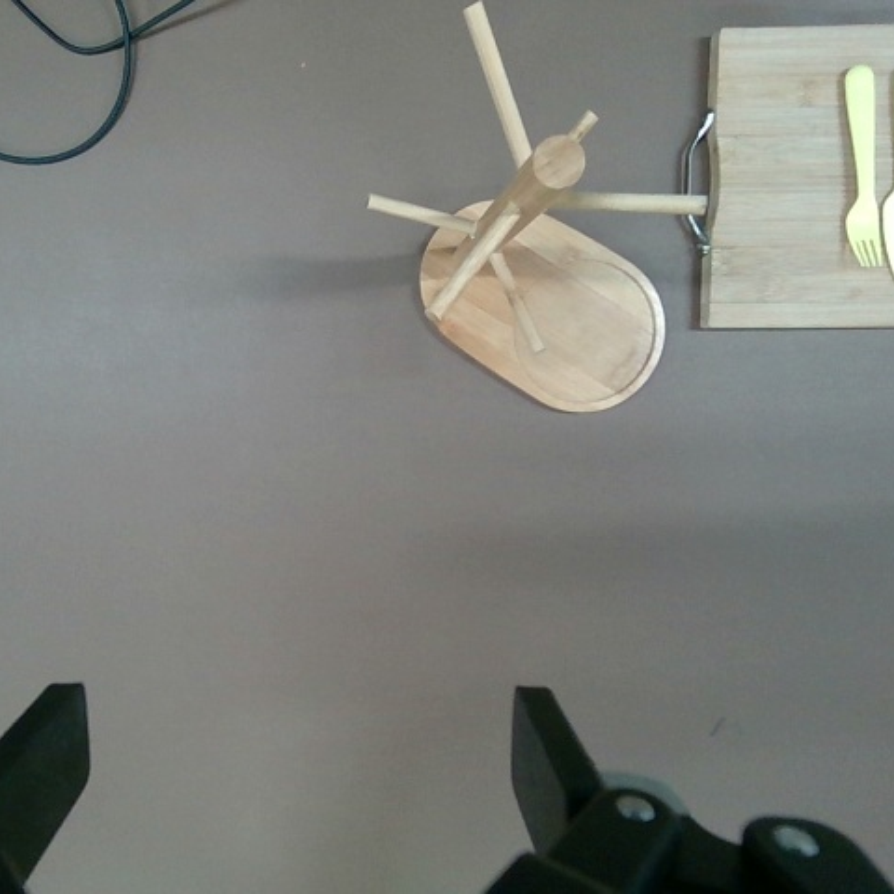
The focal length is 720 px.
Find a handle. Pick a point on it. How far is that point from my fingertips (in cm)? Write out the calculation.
Where the fingertips would meet: at (299, 728), depth ≈ 16.4 cm
Handle: at (857, 82), depth ≈ 57.3 cm
Forward = object depth - fingertip depth = 57.3 - 16.4 = 40.9 cm
Right of the fingertips ≈ 42.0 cm
Down from the fingertips ≈ -36.0 cm
Straight-line distance = √(forward² + right² + down²) = √(40.9² + 42.0² + (-36.0)²) = 68.8 cm
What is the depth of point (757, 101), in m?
0.58
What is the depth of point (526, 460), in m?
0.63
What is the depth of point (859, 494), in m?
0.63
